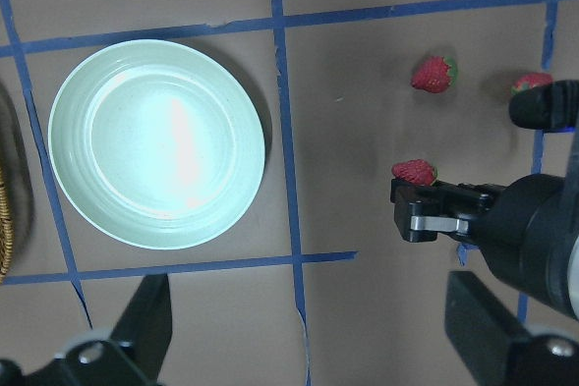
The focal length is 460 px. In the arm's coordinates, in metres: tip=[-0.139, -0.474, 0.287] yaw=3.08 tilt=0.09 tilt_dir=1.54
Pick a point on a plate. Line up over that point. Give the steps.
Plate: pixel (155, 138)
Spot straight below the gripper: (292, 124)
Error right in the picture ≈ -0.130 m
Error up in the picture ≈ -0.012 m
Picture right, in the arm's axes = (cos(yaw), sin(yaw)) = (cos(3.08), sin(3.08)) = (-0.998, 0.062)
Picture up, in the arm's axes = (-sin(yaw), cos(yaw)) = (-0.062, -0.998)
Move = error right * picture right + error up * picture up = -0.130 * (-0.998, 0.062) + (-0.012) * (-0.062, -0.998) = (0.130, 0.004) m
New position = tip + move = (-0.139, -0.474) + (0.130, 0.004) = (-0.009, -0.470) m
Distance to move = sqrt(0.130^2 + 0.004^2) = 0.130 m
Lined up before moving (within 0.02 m)? 0.130 >= 0.02, so no
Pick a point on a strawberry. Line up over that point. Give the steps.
Strawberry: pixel (437, 73)
Spot straight below the gripper: (292, 124)
Error right in the picture ≈ 0.122 m
Error up in the picture ≈ 0.048 m
Picture right, in the arm's axes = (cos(yaw), sin(yaw)) = (cos(3.08), sin(3.08)) = (-0.998, 0.062)
Picture up, in the arm's axes = (-sin(yaw), cos(yaw)) = (-0.062, -0.998)
Move = error right * picture right + error up * picture up = 0.122 * (-0.998, 0.062) + 0.048 * (-0.062, -0.998) = (-0.125, -0.040) m
New position = tip + move = (-0.139, -0.474) + (-0.125, -0.040) = (-0.264, -0.514) m
Distance to move = sqrt((-0.125)^2 + (-0.040)^2) = 0.131 m
Lined up before moving (within 0.02 m)? 0.131 >= 0.02, so no
